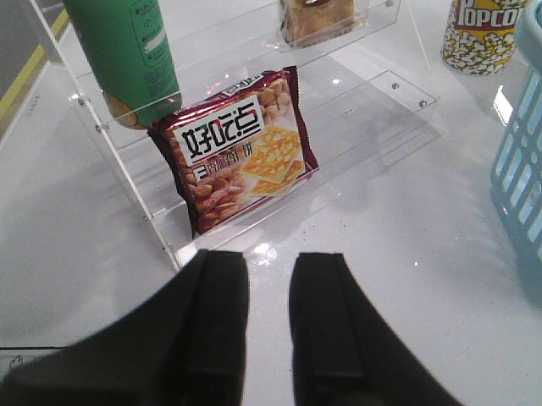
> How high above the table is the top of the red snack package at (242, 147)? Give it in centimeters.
13 cm
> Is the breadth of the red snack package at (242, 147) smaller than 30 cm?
Yes
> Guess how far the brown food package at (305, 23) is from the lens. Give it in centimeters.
41 cm
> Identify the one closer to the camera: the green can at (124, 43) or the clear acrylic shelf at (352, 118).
The green can
